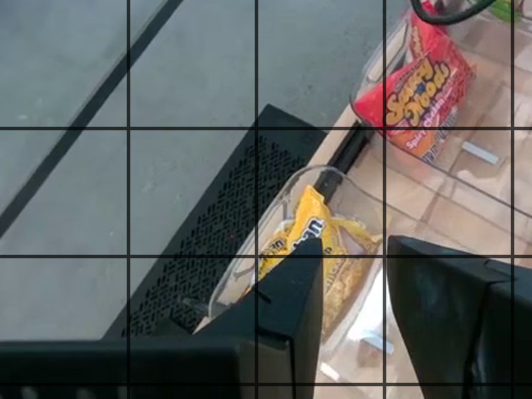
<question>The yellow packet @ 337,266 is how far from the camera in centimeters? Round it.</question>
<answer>~38 cm</answer>
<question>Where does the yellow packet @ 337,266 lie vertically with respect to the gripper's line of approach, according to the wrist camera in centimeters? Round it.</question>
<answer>14 cm down</answer>
